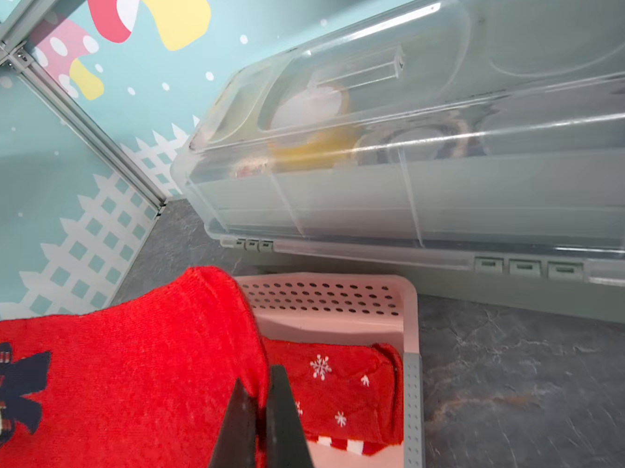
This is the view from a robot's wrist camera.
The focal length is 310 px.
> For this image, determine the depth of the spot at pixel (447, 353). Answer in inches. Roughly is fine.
14 in
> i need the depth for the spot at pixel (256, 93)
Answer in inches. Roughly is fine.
14 in
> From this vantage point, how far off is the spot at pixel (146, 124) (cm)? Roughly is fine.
59 cm
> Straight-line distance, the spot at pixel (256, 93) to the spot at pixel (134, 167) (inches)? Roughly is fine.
20 in
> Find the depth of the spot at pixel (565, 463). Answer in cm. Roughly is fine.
28 cm
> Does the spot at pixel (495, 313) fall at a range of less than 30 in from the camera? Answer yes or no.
yes
